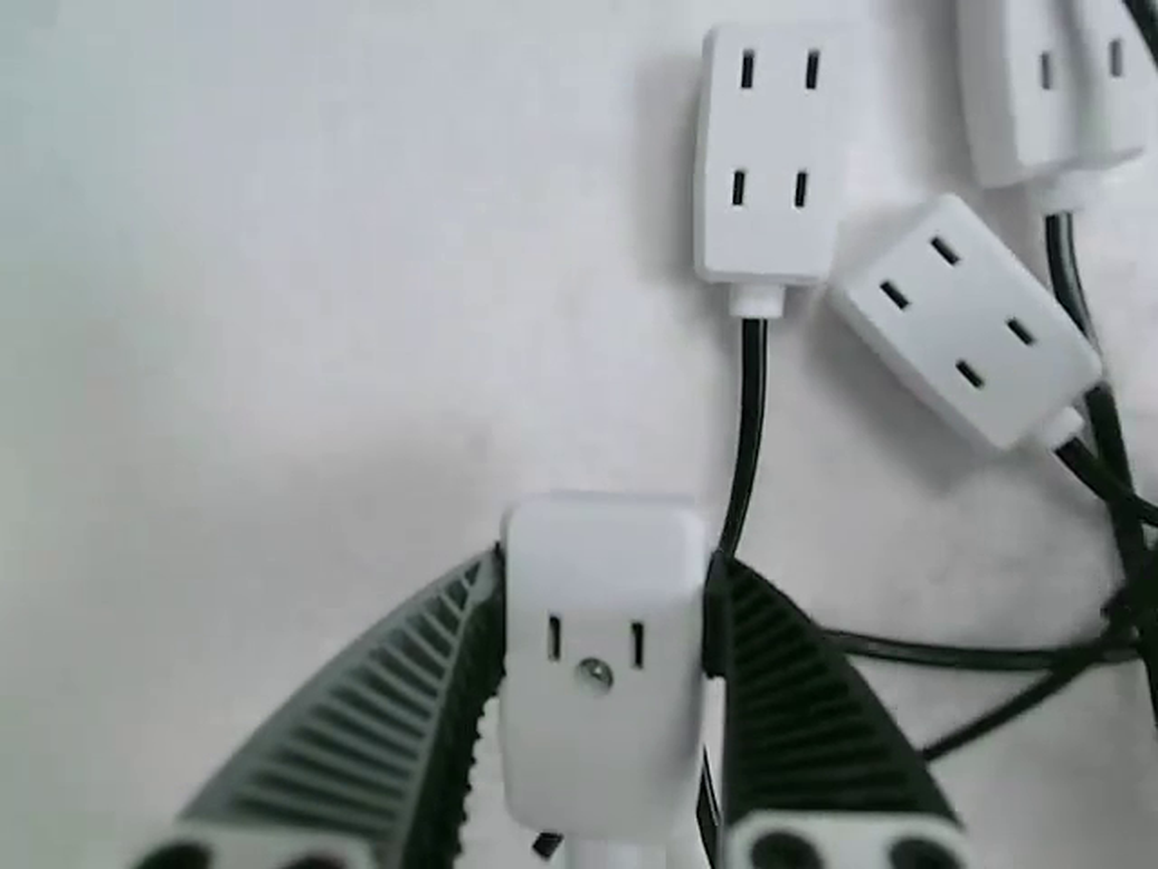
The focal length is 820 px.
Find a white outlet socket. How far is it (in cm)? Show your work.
Pixel: (603, 697)
Edge pixels: (505, 664), (702, 672)
Apparent size = sqrt((702 - 505)**2 + (672 - 664)**2) = 197 px
Physical size ~ 2.9 cm
Distance from the camera = focal length * physical size / apparent size = 820 * 2.9 / 197 = 12.1 cm
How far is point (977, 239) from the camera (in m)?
0.15
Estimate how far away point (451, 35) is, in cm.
15.7
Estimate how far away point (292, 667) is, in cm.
19.6
